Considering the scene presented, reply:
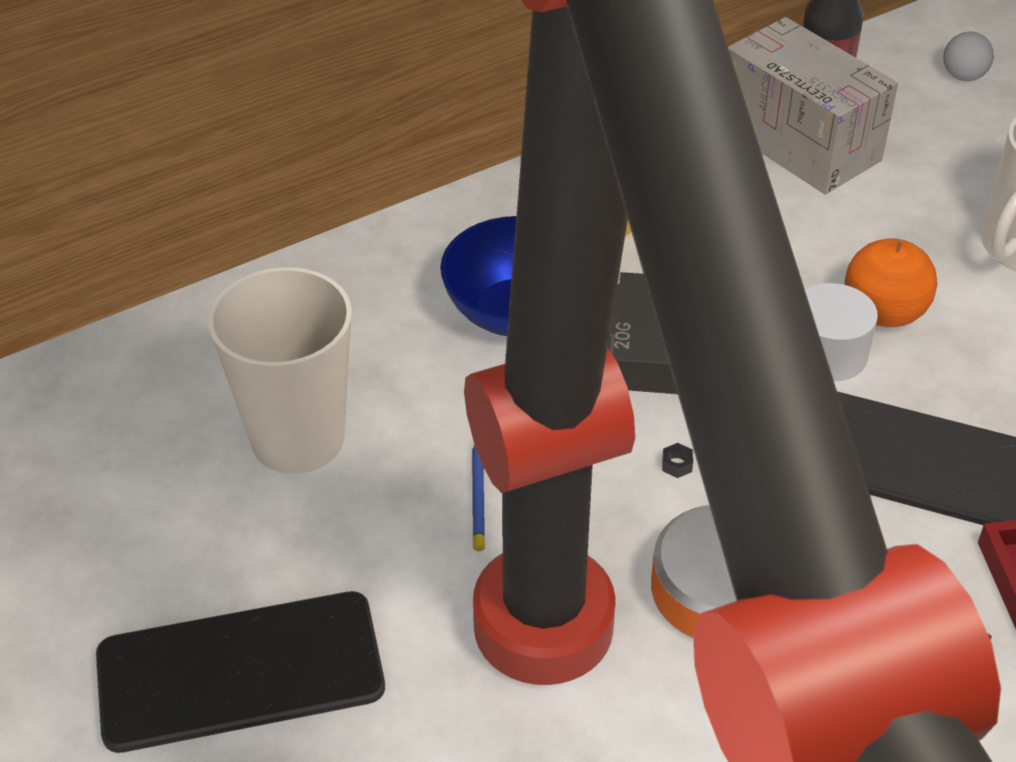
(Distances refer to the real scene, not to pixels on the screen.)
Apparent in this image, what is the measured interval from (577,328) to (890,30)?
779mm

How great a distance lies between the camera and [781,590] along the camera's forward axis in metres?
0.471

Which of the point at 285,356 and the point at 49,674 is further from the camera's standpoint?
the point at 285,356

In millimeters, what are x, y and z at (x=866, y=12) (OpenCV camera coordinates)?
(617, -635, 2752)

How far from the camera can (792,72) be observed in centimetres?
121.2

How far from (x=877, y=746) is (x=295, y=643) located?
53.3 cm

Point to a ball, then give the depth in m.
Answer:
(968, 56), 1.302 m

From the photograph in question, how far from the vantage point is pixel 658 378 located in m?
1.071

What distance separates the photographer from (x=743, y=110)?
0.527 metres

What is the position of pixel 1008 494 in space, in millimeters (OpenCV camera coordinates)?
(316, 71, 1008)

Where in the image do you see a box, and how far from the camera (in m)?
(813, 104), 1.190 m

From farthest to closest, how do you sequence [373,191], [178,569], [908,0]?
[908,0] → [373,191] → [178,569]

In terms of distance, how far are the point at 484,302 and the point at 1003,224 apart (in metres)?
0.364

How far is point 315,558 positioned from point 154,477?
128 mm

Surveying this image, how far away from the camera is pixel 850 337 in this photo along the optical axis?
1.062 metres

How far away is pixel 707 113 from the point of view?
51.4 centimetres

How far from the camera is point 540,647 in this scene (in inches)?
35.30

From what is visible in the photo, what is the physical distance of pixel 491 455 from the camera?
0.806 meters

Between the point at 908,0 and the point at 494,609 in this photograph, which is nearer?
the point at 494,609
